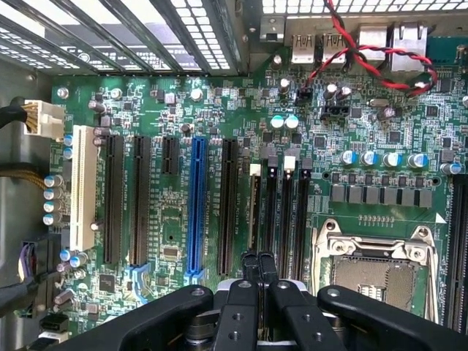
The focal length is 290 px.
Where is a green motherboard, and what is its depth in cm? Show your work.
Location: (371, 235)
Opposite edges: (120, 200), (453, 188)
Size in the image = √((453 - 120)² + (200 - 188)²) = 333 px
Physical size ≈ 21.8 cm
Distance from the camera = focal length × physical size / size in the image = 290 × 21.8 / 333 = 19.0 cm
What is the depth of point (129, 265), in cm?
19.6
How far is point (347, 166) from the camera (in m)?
0.18
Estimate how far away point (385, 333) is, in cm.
8.4
